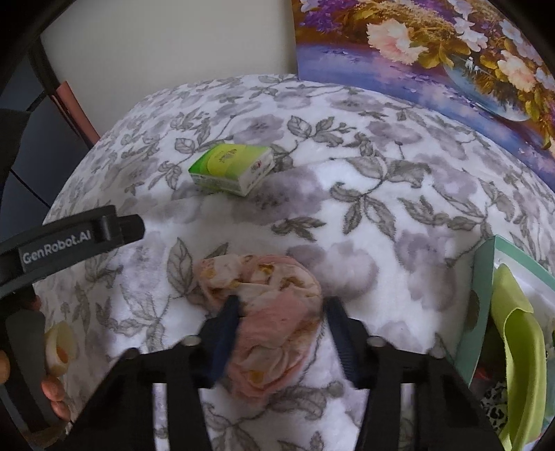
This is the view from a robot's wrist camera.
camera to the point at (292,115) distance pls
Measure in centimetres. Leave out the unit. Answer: 22.6
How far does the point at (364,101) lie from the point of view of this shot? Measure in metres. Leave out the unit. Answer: 0.228
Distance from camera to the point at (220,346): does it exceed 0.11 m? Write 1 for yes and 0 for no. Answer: 0
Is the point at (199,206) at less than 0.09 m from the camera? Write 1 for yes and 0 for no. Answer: 0
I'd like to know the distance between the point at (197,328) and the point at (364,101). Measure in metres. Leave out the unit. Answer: 0.322
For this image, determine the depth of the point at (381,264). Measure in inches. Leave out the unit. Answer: 5.3
